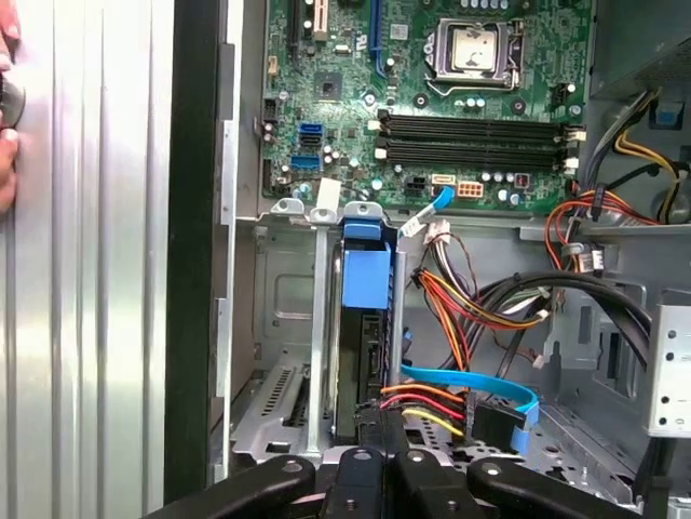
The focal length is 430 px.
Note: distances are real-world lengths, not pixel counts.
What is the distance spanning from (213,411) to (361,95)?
0.817ft

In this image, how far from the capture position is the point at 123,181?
352 mm

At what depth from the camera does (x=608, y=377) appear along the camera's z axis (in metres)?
0.320

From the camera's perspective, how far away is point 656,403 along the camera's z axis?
193mm

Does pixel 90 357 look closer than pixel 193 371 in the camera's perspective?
No

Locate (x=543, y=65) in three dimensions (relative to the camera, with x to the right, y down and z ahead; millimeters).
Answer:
(152, -152, 323)

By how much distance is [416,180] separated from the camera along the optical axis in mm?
324

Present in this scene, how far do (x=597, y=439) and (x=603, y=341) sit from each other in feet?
0.243

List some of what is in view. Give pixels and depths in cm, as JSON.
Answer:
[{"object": "disk", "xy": [362, 347], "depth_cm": 20.3}]

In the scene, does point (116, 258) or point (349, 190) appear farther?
point (116, 258)

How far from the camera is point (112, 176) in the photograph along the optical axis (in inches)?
13.86

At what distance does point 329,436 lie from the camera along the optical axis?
207 mm

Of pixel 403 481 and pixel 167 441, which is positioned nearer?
pixel 403 481

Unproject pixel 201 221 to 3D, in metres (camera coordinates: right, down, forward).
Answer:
(-0.061, -0.018, 0.180)

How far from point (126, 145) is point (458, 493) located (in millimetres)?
360

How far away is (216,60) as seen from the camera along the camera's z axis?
177mm

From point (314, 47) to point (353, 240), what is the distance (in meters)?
0.202

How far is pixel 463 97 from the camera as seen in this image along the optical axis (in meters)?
0.326
